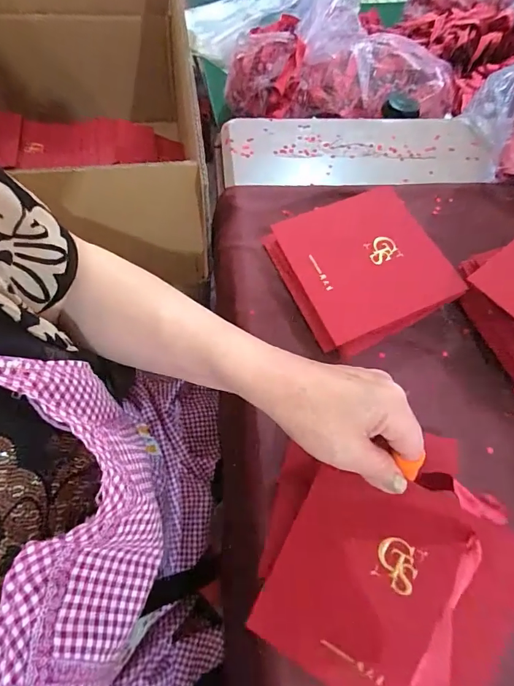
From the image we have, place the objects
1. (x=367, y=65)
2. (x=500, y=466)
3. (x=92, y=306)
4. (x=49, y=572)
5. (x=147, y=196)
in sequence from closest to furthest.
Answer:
(x=49, y=572) → (x=92, y=306) → (x=500, y=466) → (x=147, y=196) → (x=367, y=65)

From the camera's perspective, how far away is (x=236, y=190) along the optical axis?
0.478m

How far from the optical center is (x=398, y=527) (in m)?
0.281

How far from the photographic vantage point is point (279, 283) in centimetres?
41.3

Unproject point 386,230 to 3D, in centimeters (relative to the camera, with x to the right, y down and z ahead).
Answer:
(12.7, -11.1, 41.1)

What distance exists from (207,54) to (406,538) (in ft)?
3.570

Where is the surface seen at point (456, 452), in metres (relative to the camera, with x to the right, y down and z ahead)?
(0.170, 0.093, 0.362)

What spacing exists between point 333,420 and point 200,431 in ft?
1.093

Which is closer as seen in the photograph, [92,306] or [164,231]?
[92,306]

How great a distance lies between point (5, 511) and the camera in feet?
0.662

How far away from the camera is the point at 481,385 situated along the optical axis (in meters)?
0.398

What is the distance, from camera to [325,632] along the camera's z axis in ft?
0.913

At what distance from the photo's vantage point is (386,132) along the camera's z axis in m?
0.537

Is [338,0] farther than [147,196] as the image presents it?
Yes

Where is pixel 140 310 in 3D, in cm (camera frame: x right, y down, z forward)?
(-8.6, -2.4, 30.6)

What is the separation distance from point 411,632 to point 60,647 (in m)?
0.205

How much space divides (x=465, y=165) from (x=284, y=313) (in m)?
0.324

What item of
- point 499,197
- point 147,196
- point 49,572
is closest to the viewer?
point 49,572

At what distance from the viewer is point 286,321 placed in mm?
402

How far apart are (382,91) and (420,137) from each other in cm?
25.6

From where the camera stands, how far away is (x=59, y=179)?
409 mm

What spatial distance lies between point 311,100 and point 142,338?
0.642m
